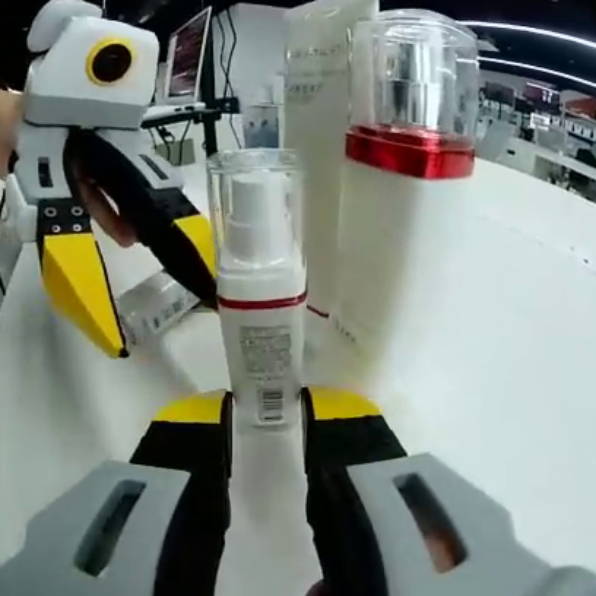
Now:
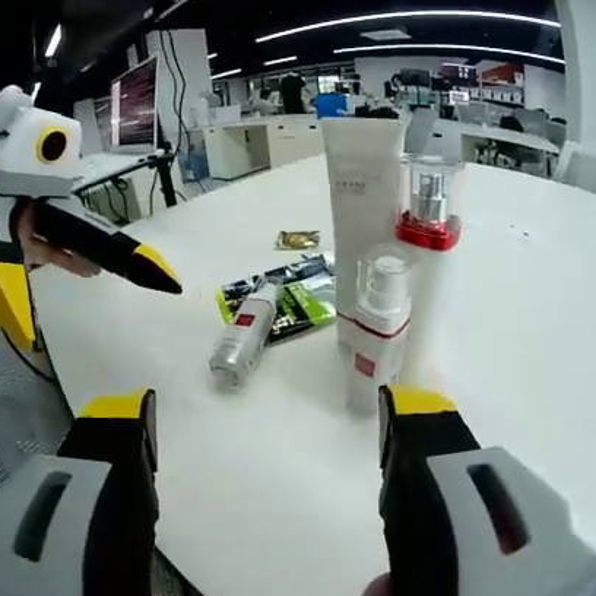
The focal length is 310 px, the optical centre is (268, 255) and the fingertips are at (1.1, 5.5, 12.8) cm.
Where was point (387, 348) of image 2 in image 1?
[276, 334]
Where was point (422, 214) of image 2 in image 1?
[393, 113]
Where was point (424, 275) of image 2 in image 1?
[390, 227]
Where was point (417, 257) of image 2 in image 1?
[369, 185]
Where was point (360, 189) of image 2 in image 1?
[314, 94]
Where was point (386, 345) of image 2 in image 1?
[265, 326]
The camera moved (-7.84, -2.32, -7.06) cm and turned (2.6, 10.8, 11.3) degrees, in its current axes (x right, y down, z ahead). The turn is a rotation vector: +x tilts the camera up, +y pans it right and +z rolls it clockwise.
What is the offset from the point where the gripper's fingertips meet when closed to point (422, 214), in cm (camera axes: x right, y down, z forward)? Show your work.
Same point in image 1: (393, 113)
Lens distortion: too large to triangulate
Estimated depth ~ 16.4 cm
Right of the camera ~ 9.1 cm
Down from the camera ~ -2.4 cm
Offset = (right, down, depth) - fingertips = (9.1, -2.4, 16.4) - (1.1, 5.5, 12.8) = (8.0, -7.9, 3.6) cm
Between the fingers? no
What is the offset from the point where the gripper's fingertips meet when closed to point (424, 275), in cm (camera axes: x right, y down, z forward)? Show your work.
Same point in image 1: (390, 227)
Lens distortion: too large to triangulate
Estimated depth ~ 16.9 cm
Right of the camera ~ 9.4 cm
Down from the camera ~ 1.2 cm
Offset = (right, down, depth) - fingertips = (9.4, 1.2, 16.9) - (1.1, 5.5, 12.8) = (8.3, -4.3, 4.1) cm
Between the fingers? no
